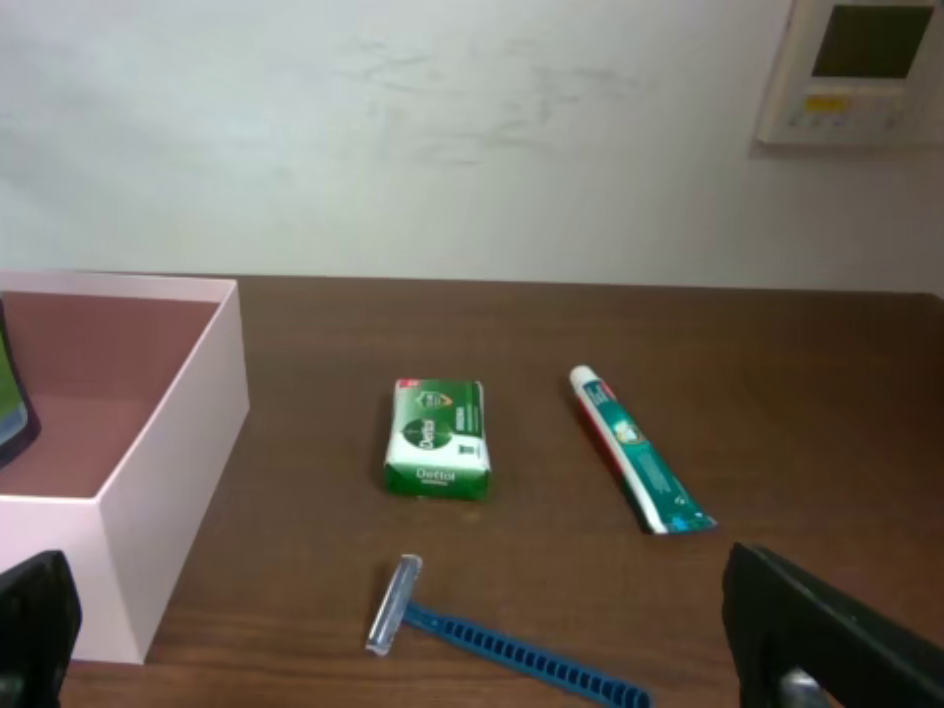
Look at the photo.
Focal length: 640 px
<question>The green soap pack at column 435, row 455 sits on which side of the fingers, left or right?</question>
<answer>Right.</answer>
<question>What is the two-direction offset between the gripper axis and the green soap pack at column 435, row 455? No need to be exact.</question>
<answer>Right 3 cm, down 12 cm.</answer>
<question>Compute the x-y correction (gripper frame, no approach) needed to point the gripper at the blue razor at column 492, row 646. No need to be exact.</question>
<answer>Right 5 cm, down 15 cm.</answer>
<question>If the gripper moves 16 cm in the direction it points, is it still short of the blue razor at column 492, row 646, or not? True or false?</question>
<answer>False.</answer>
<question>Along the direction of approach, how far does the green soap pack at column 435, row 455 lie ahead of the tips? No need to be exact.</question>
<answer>Around 22 cm.</answer>
